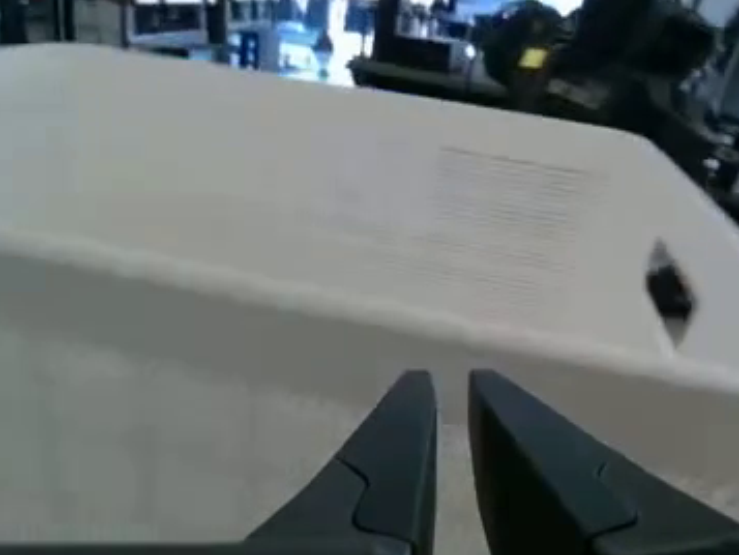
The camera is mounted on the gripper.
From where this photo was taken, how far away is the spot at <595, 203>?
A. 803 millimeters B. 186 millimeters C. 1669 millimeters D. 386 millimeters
D
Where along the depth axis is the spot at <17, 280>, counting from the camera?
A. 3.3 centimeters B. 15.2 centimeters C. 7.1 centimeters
B
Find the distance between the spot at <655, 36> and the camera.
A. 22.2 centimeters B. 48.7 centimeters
B
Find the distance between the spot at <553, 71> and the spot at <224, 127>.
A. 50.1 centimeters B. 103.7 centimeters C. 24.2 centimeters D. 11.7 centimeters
C
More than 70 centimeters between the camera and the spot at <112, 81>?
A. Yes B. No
B
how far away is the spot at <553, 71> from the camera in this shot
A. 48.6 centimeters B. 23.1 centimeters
A
